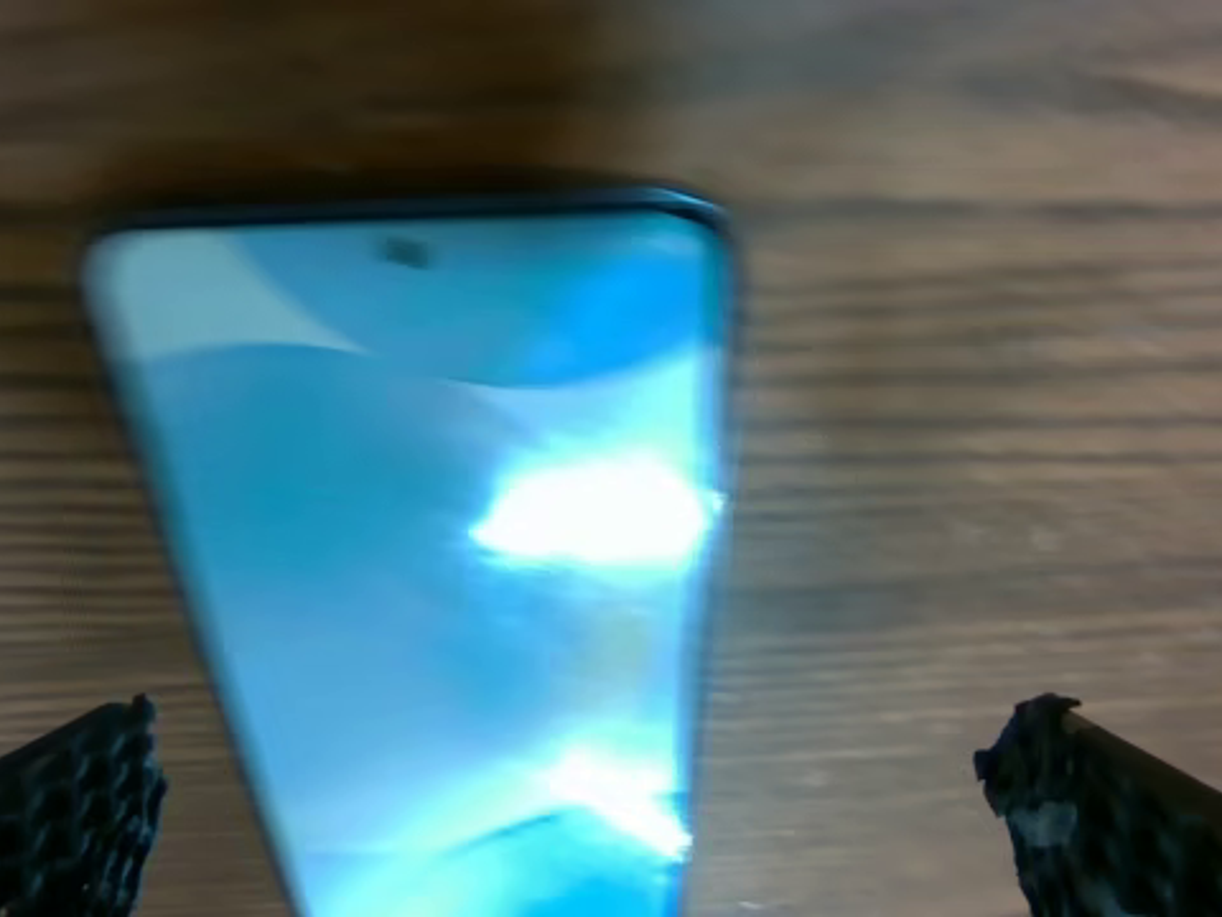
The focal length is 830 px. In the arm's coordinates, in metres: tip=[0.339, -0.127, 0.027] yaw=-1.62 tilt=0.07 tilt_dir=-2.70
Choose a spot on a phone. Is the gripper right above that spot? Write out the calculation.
Phone: at (416, 370)
Going straight down, the gripper lands at: (540, 599)
Error right in the picture ≈ -0.015 m
Error up in the picture ≈ 0.036 m
Picture right, in the arm's axes = (cos(yaw), sin(yaw)) = (cos(-1.62), sin(-1.62)) = (-0.049, -0.999)
Picture up, in the arm's axes = (-sin(yaw), cos(yaw)) = (0.999, -0.049)
Move = error right × picture right + error up × picture up = -0.015 × (-0.049, -0.999) + 0.036 × (0.999, -0.049) = (0.037, 0.013) m
New position = tip + move = (0.339, -0.127) + (0.037, 0.013) = (0.376, -0.114) m
Distance to move = √(0.037² + 0.013²) = 0.039 m
Lined up (within 0.02 m)? 0.039 ≥ 0.02, so no
